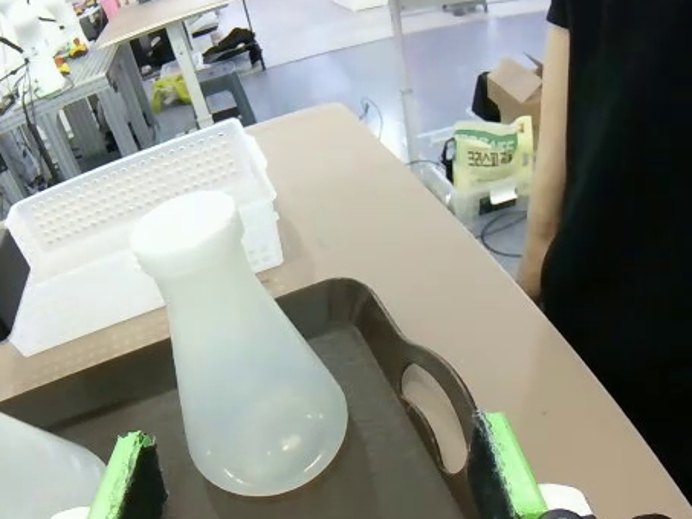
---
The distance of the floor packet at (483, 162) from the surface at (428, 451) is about 165 centimetres.
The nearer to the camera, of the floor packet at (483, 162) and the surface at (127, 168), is the surface at (127, 168).
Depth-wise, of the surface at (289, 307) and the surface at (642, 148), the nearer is the surface at (642, 148).
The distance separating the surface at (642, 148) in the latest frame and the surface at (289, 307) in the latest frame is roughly 27 centimetres.
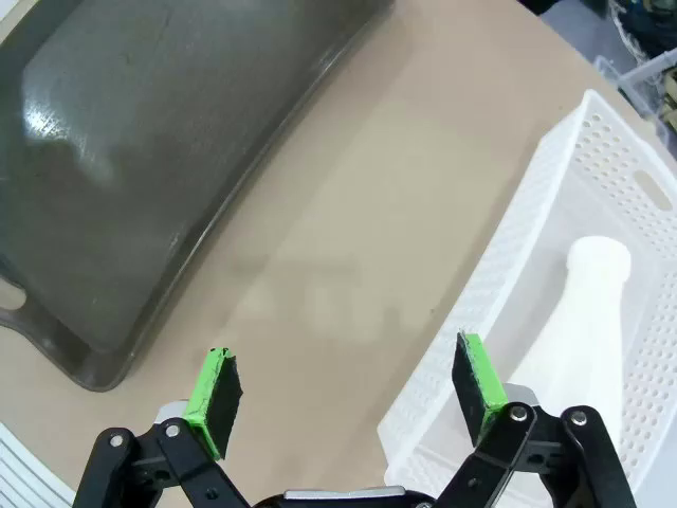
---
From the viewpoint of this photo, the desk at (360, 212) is 25 centimetres away.
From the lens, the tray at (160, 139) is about 23 centimetres away.
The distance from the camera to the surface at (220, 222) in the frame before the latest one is 22 centimetres.
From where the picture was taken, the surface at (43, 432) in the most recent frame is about 21 centimetres away.
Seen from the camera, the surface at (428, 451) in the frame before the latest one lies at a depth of 31 centimetres.
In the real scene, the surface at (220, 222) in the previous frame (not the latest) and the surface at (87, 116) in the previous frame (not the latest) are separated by 263 centimetres, point to point.
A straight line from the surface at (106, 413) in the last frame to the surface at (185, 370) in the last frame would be 7 centimetres long.
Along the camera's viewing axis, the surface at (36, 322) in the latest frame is 21 centimetres out.
